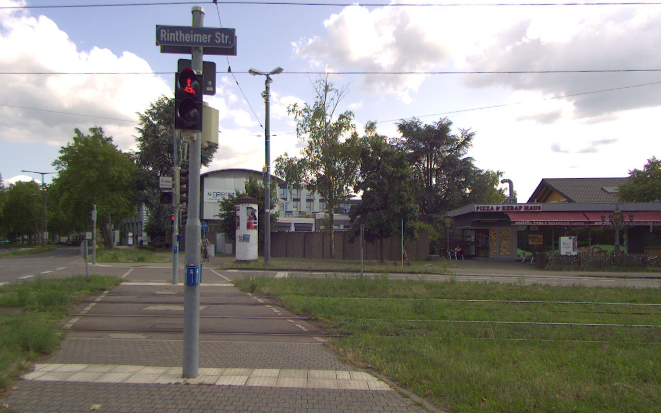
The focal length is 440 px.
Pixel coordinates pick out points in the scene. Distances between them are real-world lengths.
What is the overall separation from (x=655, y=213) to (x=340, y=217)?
122 ft

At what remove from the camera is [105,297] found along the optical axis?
9.89m

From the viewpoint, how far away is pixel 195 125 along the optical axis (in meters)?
4.25

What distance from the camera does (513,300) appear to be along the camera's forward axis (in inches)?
424

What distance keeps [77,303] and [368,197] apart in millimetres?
22007

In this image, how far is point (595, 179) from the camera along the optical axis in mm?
41455

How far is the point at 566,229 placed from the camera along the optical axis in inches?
1245

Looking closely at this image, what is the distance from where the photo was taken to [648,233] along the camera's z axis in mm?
30853

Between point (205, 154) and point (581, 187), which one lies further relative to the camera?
point (205, 154)

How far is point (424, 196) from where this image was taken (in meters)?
62.1

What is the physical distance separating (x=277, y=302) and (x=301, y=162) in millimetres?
26673

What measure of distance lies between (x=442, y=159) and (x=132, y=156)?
124 ft

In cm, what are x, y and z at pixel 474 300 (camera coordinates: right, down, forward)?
(335, 214, 1038)

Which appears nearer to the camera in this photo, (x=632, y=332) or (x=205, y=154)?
(x=632, y=332)

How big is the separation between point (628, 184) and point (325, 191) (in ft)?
69.8

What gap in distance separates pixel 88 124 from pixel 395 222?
108 ft

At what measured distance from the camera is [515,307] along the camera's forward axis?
9.62 m

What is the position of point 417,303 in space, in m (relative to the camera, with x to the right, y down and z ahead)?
(1.81, 1.94, 9.16)

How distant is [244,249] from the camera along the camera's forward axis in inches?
1092

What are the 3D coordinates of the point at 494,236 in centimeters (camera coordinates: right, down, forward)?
(1211, 217, 3325)

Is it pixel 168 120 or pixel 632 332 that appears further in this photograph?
pixel 632 332

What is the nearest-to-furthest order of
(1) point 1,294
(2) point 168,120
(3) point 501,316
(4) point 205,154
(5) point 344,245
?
(2) point 168,120
(3) point 501,316
(1) point 1,294
(5) point 344,245
(4) point 205,154

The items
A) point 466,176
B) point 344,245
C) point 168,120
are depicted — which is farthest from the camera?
point 466,176
